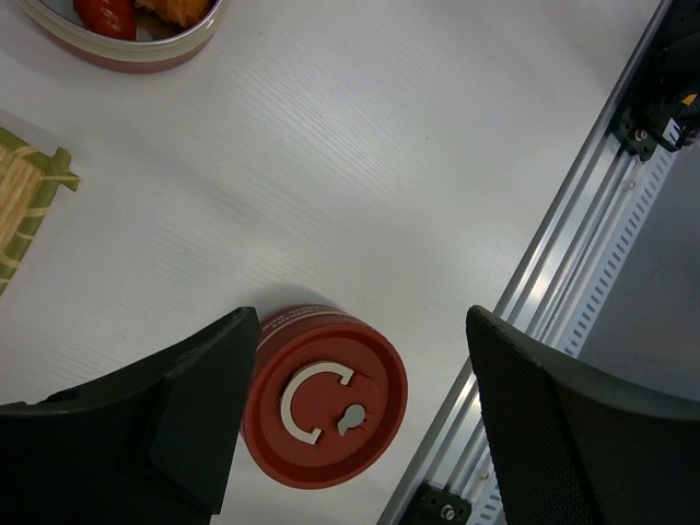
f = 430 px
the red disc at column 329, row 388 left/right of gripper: left
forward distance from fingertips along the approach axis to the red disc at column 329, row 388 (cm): 3.5
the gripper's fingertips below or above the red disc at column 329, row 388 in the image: above
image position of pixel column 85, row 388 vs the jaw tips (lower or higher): lower
